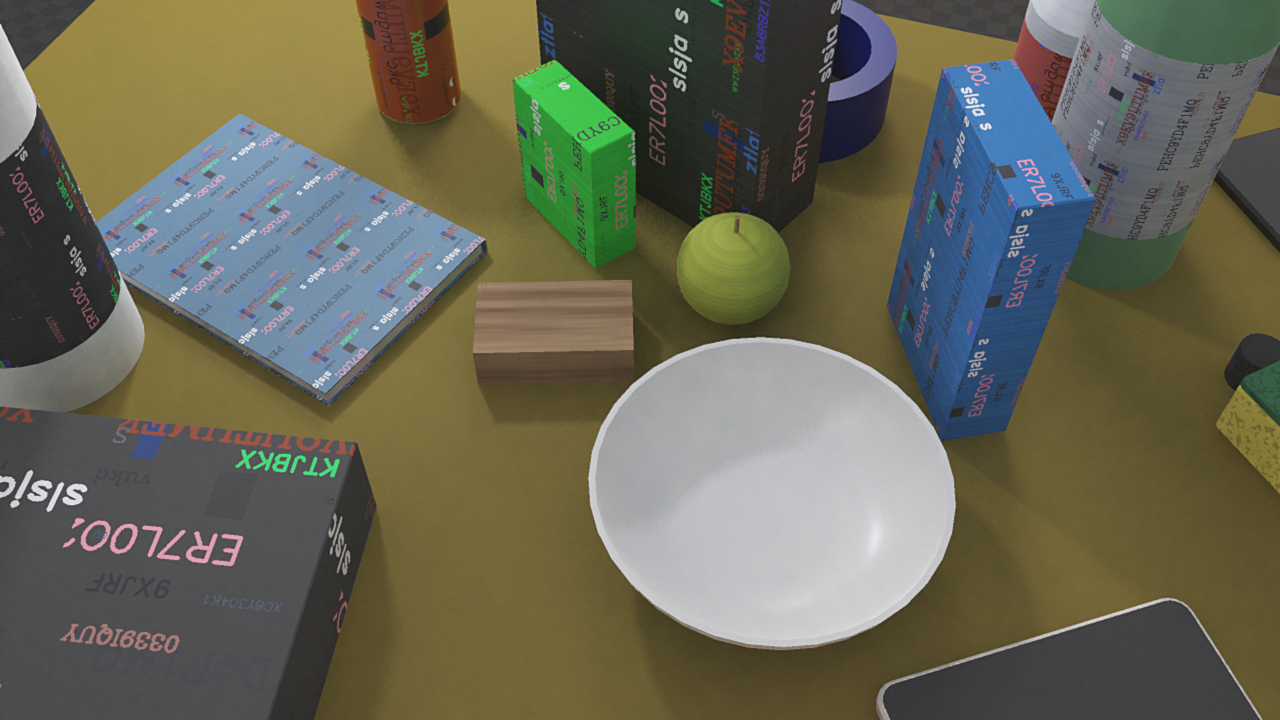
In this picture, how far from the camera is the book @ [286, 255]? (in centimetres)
69.9
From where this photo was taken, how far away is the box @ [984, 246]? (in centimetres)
54.4
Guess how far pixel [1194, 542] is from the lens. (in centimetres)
59.8
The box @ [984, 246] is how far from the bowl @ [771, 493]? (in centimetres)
15.7
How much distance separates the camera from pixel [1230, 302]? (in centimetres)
69.2
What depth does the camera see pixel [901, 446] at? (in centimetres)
60.3
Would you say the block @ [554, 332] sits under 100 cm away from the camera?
Yes.
